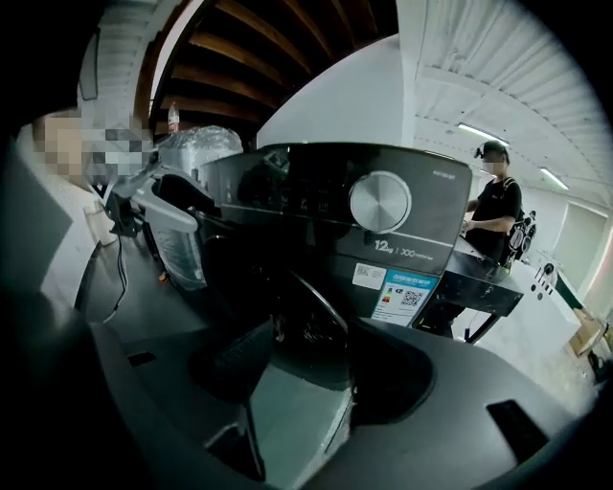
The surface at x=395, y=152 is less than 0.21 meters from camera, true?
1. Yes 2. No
1. Yes

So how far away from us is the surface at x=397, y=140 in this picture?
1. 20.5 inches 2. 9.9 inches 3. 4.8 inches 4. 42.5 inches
4. 42.5 inches

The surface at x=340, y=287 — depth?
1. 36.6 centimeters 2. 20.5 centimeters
2. 20.5 centimeters

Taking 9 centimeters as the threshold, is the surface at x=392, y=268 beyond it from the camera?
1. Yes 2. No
1. Yes

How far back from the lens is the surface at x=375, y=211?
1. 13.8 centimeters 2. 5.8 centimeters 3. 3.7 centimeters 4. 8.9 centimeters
1. 13.8 centimeters

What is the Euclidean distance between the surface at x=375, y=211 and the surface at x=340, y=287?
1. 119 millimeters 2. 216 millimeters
1. 119 millimeters

